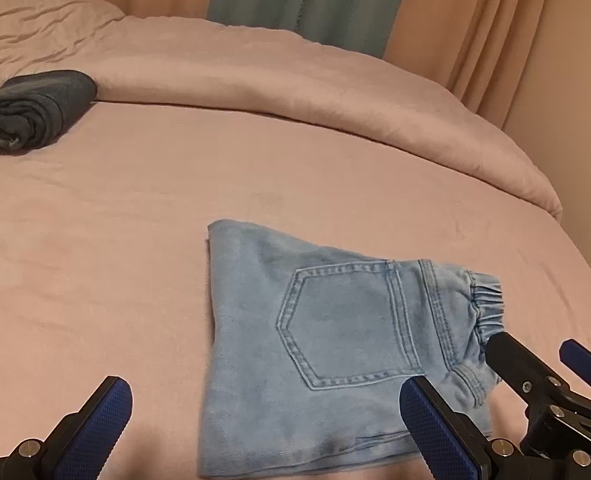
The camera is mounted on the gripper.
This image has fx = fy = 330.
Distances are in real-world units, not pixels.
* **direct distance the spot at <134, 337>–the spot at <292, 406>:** 12.2 cm
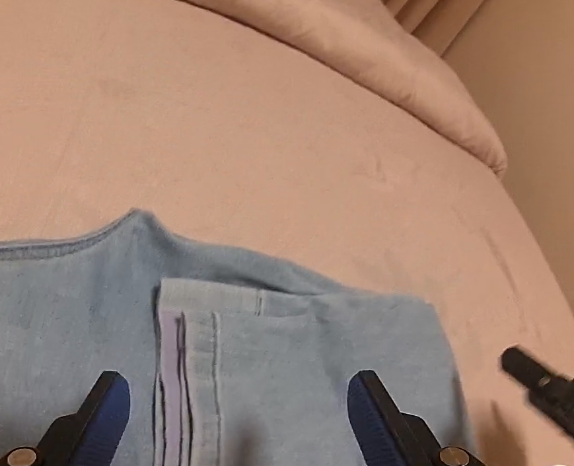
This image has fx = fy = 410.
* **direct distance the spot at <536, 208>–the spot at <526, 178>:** 11.3 cm
